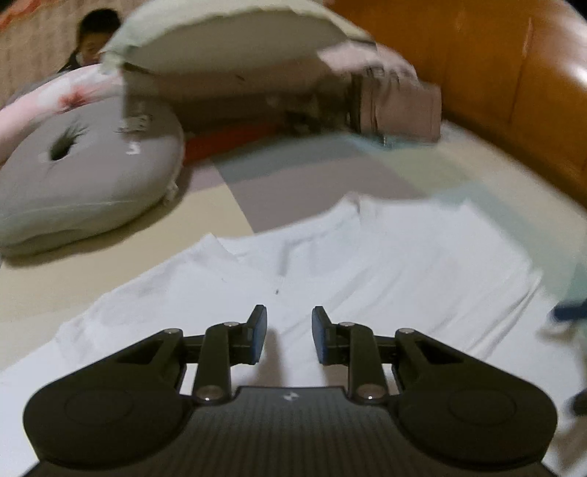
If you measured from the camera, would pixel (142, 95) or the white shirt at (367, 264) be closer? Reply in plain English.
The closer one is the white shirt at (367, 264).

Can you tell how far pixel (250, 149) is from the camera? A rough figure will do. Reply in plain English.
Pixel (250, 149) sits about 41 cm away.

Which object, pixel (135, 271) or pixel (458, 302), has more distance to the camera? Reply in plain English.
Pixel (135, 271) is the farther one.

Pixel (131, 230) or pixel (357, 36), farther from camera? Reply in plain English.
My answer is pixel (357, 36).

Depth reading at pixel (385, 225)? A rough figure will do. Reply in plain English.
26 cm, roughly.

Estimate the true distance between pixel (131, 230) and the white shirt at (367, 264). A rough figure will do. Reply in plain English.
Looks like 24 cm.

